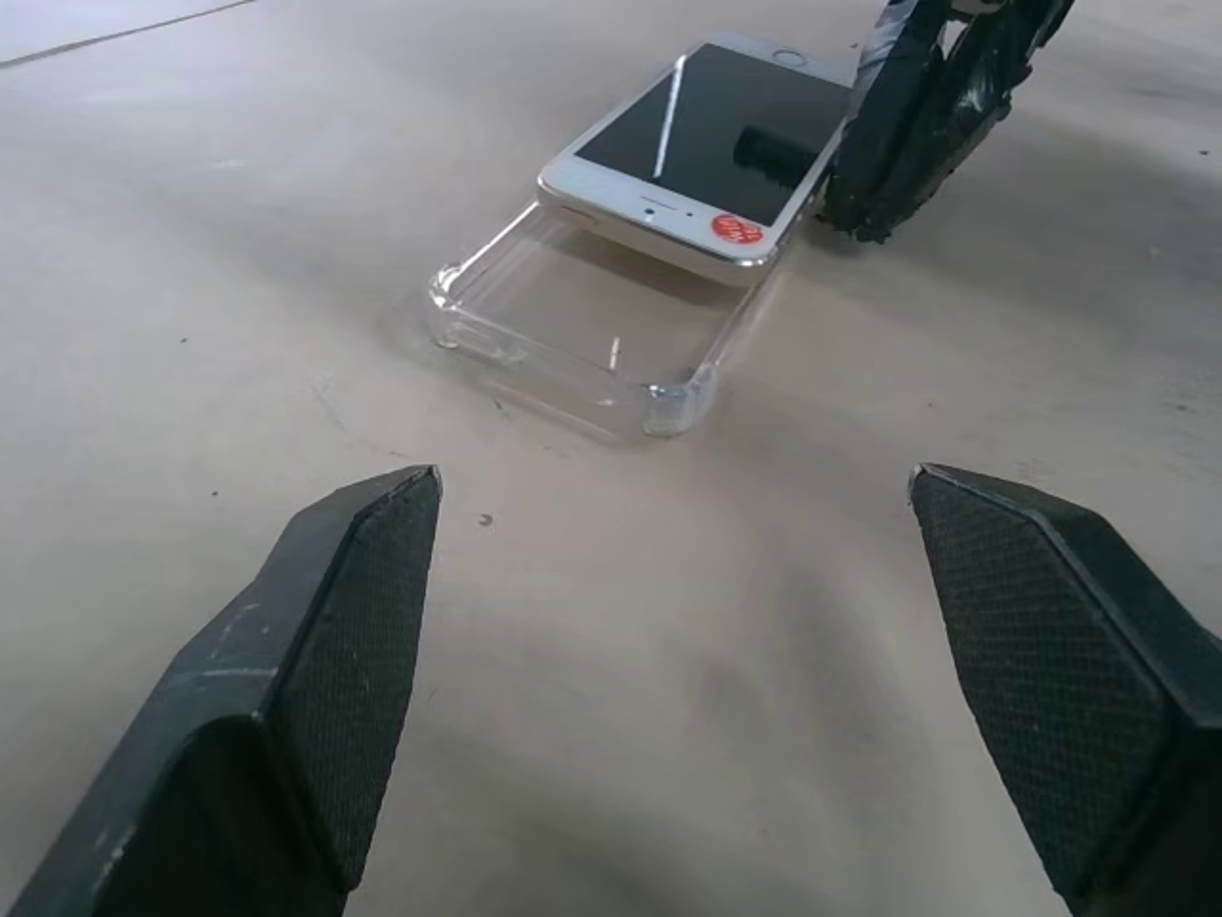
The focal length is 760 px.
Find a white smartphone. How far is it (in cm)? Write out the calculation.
Position in the image: (707, 167)
Endpoints: (616, 108), (815, 192)
Size in pixels = sqrt((815 - 616)**2 + (192 - 108)**2) = 216 px
Physical size ~ 5.7 cm
Distance = focal length * physical size / size in pixels = 760 * 5.7 / 216 = 20.1 cm
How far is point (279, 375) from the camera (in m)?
0.135
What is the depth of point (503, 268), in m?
0.164
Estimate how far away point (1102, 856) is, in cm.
6.4
